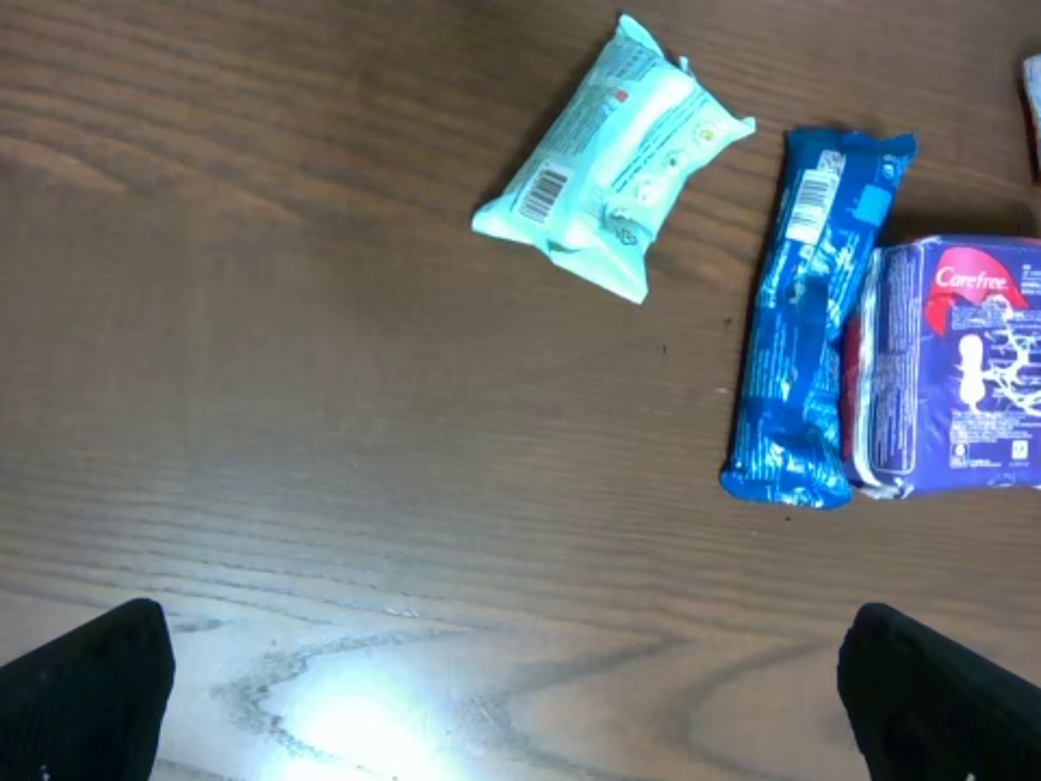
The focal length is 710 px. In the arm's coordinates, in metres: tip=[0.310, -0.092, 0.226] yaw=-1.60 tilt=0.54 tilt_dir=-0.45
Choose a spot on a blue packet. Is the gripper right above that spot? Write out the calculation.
Blue packet: pixel (846, 165)
Spot straight below the gripper: (380, 480)
Error right in the image ≈ 0.220 m
Error up in the image ≈ 0.153 m
Image right, in the arm's axes = (cos(yaw), sin(yaw)) = (cos(-1.60), sin(-1.60)) = (-0.029, -1.000)
Image up, in the arm's axes = (-sin(yaw), cos(yaw)) = (1.000, -0.029)
Move = error right × image right + error up × image up = 0.220 × (-0.029, -1.000) + 0.153 × (1.000, -0.029) = (0.147, -0.224) m
Target = tip + move = (0.310, -0.092) + (0.147, -0.224) = (0.457, -0.316) m
Distance to move = √(0.147² + (-0.224)²) = 0.268 m
Lined up (within 0.02 m)? 0.268 ≥ 0.02, so no
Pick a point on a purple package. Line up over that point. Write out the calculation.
Purple package: pixel (970, 413)
Spot straight below the gripper: (380, 480)
Error right in the image ≈ 0.266 m
Error up in the image ≈ 0.033 m
Image right, in the arm's axes = (cos(yaw), sin(yaw)) = (cos(-1.60), sin(-1.60)) = (-0.029, -1.000)
Image up, in the arm's axes = (-sin(yaw), cos(yaw)) = (1.000, -0.029)
Move = error right × image right + error up × image up = 0.266 × (-0.029, -1.000) + 0.033 × (1.000, -0.029) = (0.025, -0.267) m
Target = tip + move = (0.310, -0.092) + (0.025, -0.267) = (0.335, -0.359) m
Distance to move = √(0.025² + (-0.267)²) = 0.268 m
Lined up to begin with (within 0.02 m)? 0.268 ≥ 0.02, so no
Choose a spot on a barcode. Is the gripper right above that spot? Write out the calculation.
Barcode: pixel (543, 196)
Spot straight below the gripper: (380, 480)
Error right in the image ≈ 0.066 m
Error up in the image ≈ 0.127 m
Image right, in the arm's axes = (cos(yaw), sin(yaw)) = (cos(-1.60), sin(-1.60)) = (-0.029, -1.000)
Image up, in the arm's axes = (-sin(yaw), cos(yaw)) = (1.000, -0.029)
Move = error right × image right + error up × image up = 0.066 × (-0.029, -1.000) + 0.127 × (1.000, -0.029) = (0.125, -0.070) m
Target = tip + move = (0.310, -0.092) + (0.125, -0.070) = (0.435, -0.162) m
Distance to move = √(0.125² + (-0.070)²) = 0.143 m
Lined up (within 0.02 m)? 0.143 ≥ 0.02, so no
